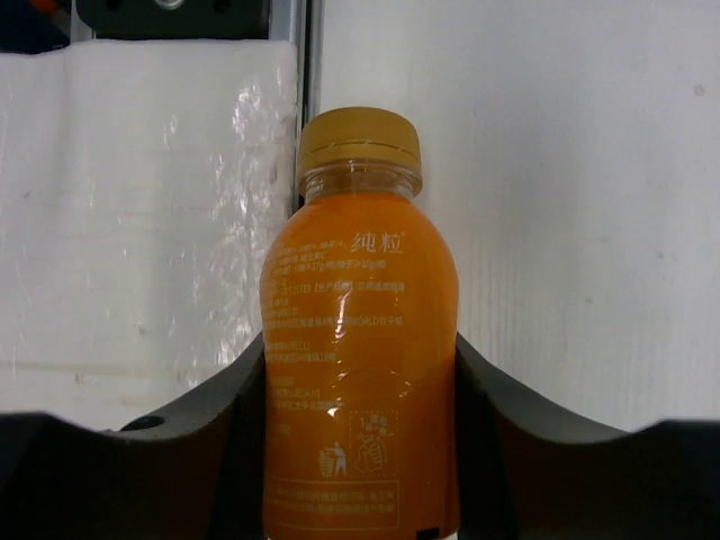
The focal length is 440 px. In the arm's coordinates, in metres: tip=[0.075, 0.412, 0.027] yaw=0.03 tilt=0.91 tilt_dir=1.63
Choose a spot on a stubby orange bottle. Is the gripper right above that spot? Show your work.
Stubby orange bottle: pixel (360, 326)
Where the gripper would land: (364, 330)
Error right in the picture ≈ 0.002 m
Error up in the picture ≈ 0.005 m
Picture right, in the arm's axes = (cos(yaw), sin(yaw)) = (cos(0.03), sin(0.03)) = (1.000, 0.030)
Picture up, in the arm's axes = (-sin(yaw), cos(yaw)) = (-0.030, 1.000)
Move = error right · picture right + error up · picture up = 0.002 · (1.000, 0.030) + 0.005 · (-0.030, 1.000) = (0.002, 0.005) m
Target = tip + move = (0.075, 0.412) + (0.002, 0.005) = (0.077, 0.417) m
Length of the move = √(0.002² + 0.005²) = 0.005 m
Lined up (within 0.02 m)? 0.005 < 0.02, so yes
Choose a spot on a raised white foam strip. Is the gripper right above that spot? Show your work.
Raised white foam strip: pixel (147, 215)
Where the gripper would land: (364, 330)
Error right in the picture ≈ -0.084 m
Error up in the picture ≈ 0.042 m
Picture right, in the arm's axes = (cos(yaw), sin(yaw)) = (cos(0.03), sin(0.03)) = (1.000, 0.030)
Picture up, in the arm's axes = (-sin(yaw), cos(yaw)) = (-0.030, 1.000)
Move = error right · picture right + error up · picture up = -0.084 · (1.000, 0.030) + 0.042 · (-0.030, 1.000) = (-0.085, 0.039) m
Target = tip + move = (0.075, 0.412) + (-0.085, 0.039) = (-0.010, 0.451) m
Length of the move = √((-0.085)² + 0.039²) = 0.094 m
Lined up (within 0.02 m)? 0.094 ≥ 0.02, so no
